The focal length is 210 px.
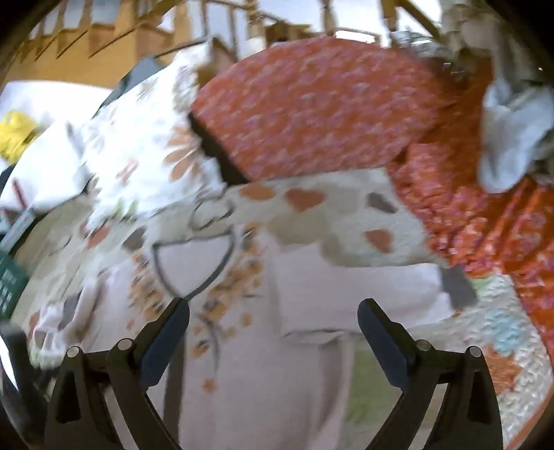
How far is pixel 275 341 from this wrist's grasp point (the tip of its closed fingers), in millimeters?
135

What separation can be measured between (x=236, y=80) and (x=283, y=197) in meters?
0.31

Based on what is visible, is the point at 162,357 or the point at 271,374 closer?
the point at 162,357

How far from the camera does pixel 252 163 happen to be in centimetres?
53.8

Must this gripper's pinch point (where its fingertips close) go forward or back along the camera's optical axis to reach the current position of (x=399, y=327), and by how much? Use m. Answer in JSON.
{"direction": "back", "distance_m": 0.059}

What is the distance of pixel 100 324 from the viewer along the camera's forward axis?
0.24m

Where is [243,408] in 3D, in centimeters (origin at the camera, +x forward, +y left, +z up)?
(17.0, 3.2, -17.9)

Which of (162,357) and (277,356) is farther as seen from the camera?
(277,356)

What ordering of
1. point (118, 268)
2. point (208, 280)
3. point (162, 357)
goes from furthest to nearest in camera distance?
point (118, 268), point (208, 280), point (162, 357)

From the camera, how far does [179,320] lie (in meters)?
0.09

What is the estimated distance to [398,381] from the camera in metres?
0.05

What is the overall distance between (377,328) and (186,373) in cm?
22.6

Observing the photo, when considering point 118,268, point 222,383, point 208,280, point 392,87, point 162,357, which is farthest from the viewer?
point 392,87

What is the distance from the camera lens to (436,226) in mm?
332

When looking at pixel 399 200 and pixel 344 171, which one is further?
pixel 344 171

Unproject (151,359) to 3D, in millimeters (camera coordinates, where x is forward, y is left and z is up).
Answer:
(60, 46, -46)

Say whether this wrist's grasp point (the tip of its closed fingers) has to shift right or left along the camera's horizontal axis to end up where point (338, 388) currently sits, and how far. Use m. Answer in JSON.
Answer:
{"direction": "right", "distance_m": 0.068}

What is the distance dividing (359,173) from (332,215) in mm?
237

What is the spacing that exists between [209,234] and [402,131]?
22.99 inches

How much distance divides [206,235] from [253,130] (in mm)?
288

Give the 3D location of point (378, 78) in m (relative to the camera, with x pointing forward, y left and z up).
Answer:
(0.388, -0.274, 0.415)

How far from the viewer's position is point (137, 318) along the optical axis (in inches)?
10.08

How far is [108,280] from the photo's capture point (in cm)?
32.4

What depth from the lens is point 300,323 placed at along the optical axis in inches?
9.95

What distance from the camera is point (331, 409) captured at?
0.16 m

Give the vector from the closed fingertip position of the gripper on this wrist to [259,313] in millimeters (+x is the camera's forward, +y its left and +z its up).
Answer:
(140, 20, -63)

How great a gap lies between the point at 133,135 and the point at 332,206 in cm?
49.0
